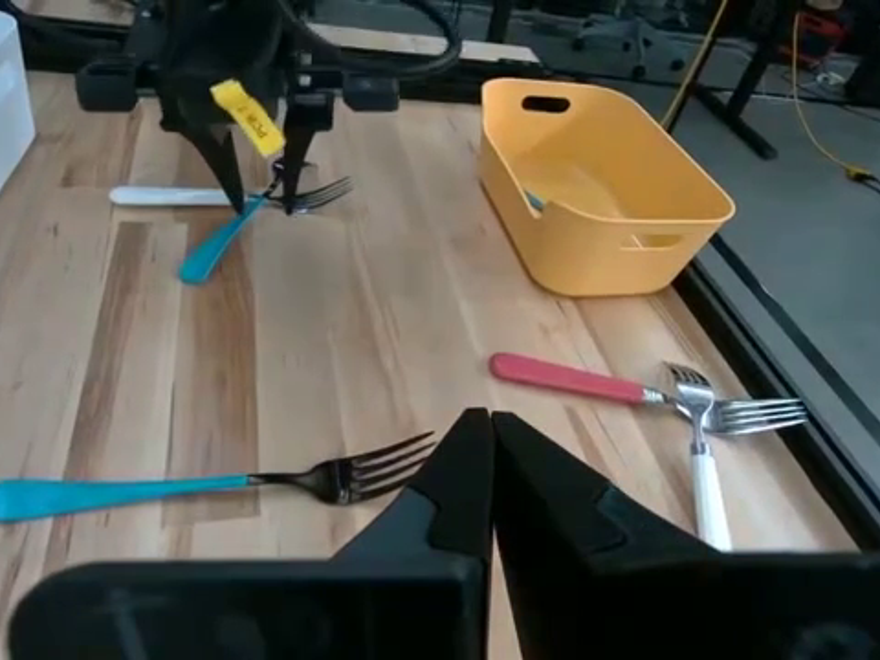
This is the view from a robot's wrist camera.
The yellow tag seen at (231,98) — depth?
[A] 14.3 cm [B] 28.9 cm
B
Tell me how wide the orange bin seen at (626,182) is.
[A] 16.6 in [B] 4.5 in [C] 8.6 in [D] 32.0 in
C
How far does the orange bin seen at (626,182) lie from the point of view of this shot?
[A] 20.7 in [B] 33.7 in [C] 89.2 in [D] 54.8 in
A
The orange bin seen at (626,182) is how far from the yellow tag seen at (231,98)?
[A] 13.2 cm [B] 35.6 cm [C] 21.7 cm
B
